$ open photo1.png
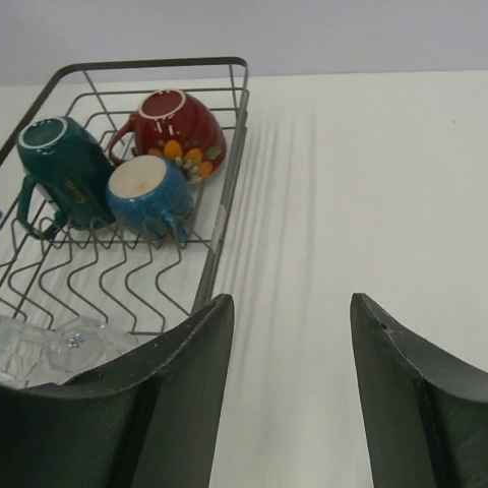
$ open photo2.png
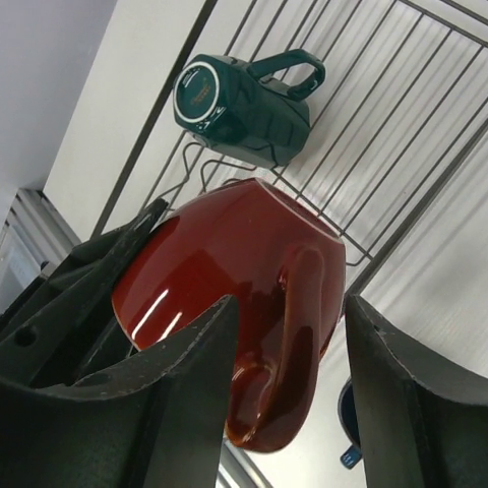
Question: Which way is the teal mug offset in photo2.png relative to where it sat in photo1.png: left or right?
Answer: right

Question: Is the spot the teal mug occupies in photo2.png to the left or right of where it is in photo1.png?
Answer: right

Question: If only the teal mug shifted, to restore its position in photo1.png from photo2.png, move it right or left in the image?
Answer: left

